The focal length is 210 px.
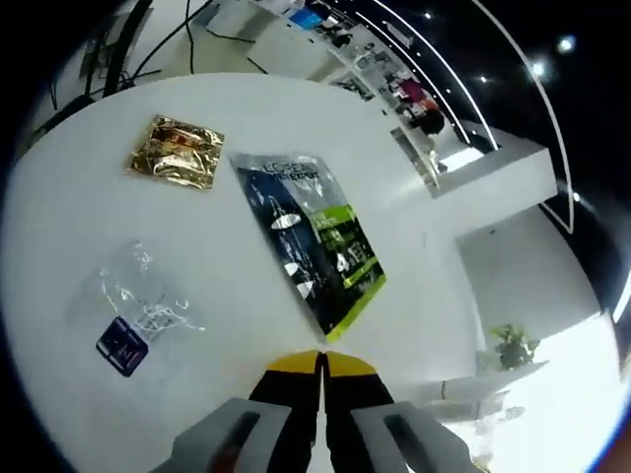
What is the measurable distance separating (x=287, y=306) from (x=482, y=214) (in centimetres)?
291.2

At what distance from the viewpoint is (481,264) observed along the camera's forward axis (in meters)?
2.33

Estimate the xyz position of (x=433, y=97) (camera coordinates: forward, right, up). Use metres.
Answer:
(3.177, 2.460, 3.561)

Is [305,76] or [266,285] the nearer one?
[266,285]

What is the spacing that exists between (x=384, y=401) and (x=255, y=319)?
80 millimetres

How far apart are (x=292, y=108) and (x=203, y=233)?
0.22m

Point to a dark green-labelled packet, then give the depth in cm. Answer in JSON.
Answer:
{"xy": [311, 241], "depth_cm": 16.2}

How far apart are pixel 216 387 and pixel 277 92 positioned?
0.32 metres

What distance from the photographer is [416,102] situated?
2.92m

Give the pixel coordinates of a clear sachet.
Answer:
(138, 305)

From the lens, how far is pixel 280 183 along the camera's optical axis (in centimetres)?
16.0

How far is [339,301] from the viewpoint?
0.16 m

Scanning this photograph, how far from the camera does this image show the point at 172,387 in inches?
2.49

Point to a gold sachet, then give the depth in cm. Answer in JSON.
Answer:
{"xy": [177, 151], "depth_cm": 10.0}

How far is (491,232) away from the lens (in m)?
2.49

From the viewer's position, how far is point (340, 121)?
33.2 cm

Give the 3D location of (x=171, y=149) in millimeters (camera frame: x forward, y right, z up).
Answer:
(96, -100, 70)

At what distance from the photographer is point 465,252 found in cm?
265.1

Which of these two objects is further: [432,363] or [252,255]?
[432,363]

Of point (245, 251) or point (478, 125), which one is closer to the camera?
point (245, 251)

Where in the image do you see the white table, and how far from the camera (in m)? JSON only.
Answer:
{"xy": [227, 296], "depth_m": 0.103}
